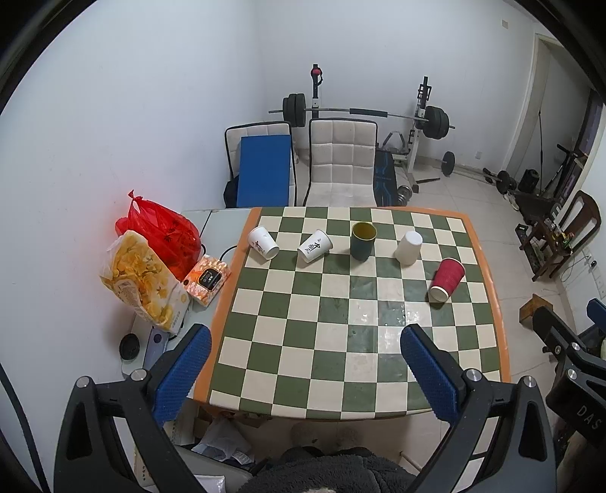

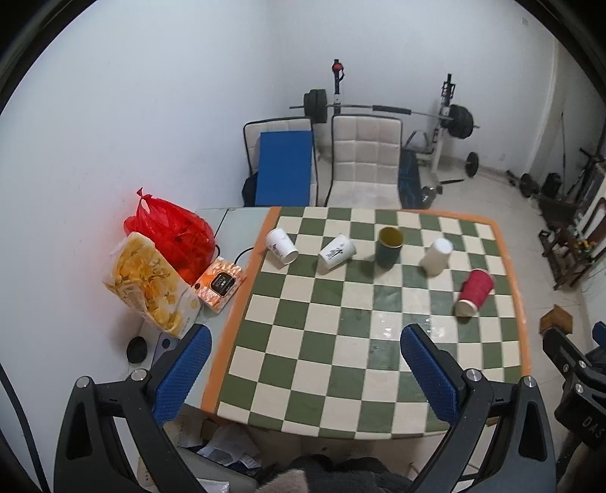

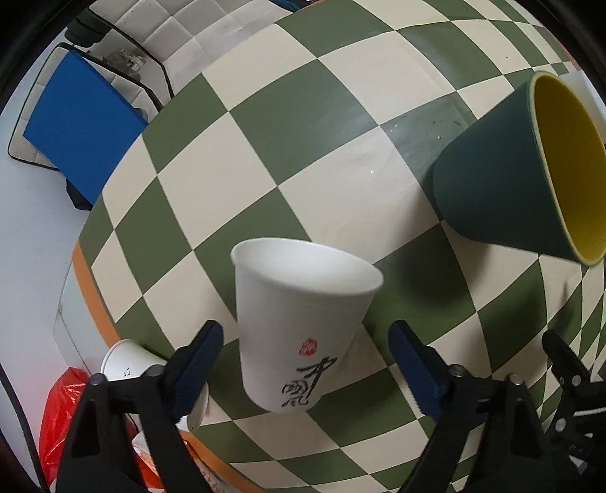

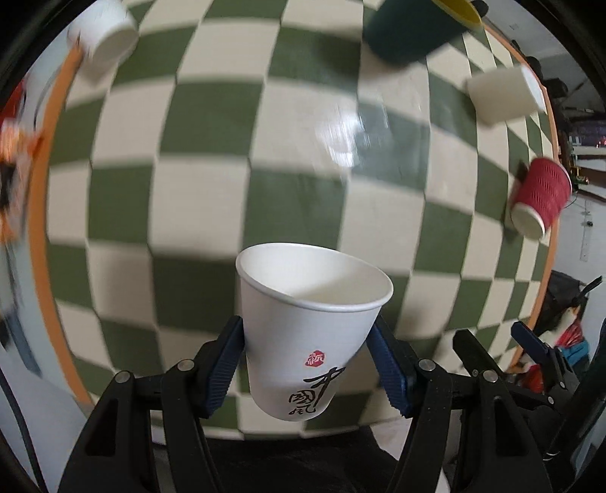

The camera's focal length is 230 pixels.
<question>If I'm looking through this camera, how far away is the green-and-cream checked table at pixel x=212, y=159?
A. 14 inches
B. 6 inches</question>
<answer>B</answer>
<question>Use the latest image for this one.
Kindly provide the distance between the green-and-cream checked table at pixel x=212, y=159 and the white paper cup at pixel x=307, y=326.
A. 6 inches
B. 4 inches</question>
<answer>A</answer>
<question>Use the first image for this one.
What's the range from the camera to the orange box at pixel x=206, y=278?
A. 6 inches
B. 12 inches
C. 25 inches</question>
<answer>C</answer>
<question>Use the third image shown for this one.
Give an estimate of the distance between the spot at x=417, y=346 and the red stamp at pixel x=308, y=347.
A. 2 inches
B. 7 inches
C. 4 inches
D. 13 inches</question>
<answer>A</answer>
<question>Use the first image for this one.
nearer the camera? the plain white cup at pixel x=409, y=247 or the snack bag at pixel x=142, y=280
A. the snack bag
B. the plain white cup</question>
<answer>A</answer>
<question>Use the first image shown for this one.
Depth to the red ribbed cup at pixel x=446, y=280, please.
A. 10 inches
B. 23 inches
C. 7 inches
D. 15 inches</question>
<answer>B</answer>
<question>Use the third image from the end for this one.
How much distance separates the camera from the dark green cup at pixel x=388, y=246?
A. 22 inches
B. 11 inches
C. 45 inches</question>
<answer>A</answer>
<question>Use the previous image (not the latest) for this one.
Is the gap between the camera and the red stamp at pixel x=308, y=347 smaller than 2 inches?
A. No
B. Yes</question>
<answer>A</answer>
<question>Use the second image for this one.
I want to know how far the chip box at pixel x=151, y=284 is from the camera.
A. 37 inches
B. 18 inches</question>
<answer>B</answer>
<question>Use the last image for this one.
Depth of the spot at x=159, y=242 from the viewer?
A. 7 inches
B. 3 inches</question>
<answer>A</answer>
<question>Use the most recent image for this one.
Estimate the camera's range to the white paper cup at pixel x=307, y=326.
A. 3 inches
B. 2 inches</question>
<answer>A</answer>
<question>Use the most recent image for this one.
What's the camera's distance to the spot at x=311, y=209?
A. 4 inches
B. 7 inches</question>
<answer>B</answer>
